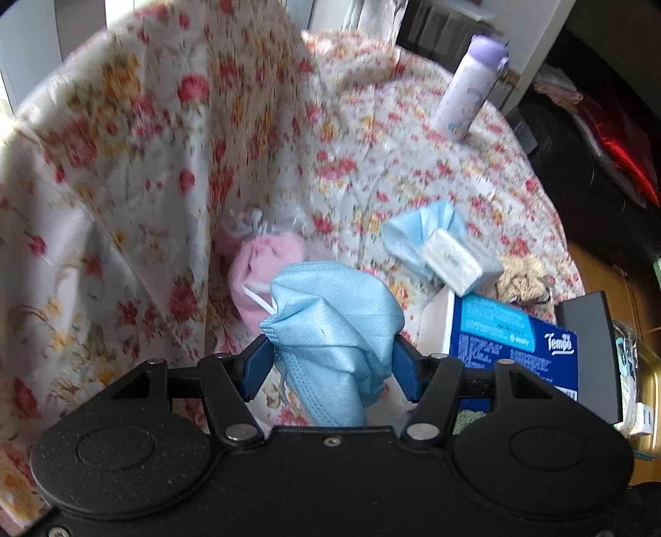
z offset pixel [576, 222] from pixel [417, 296]:
26.0 inches.
pixel [554, 270] distance from lens:
13.5 inches.
pixel [112, 196] depth (from camera):
4.5 inches.
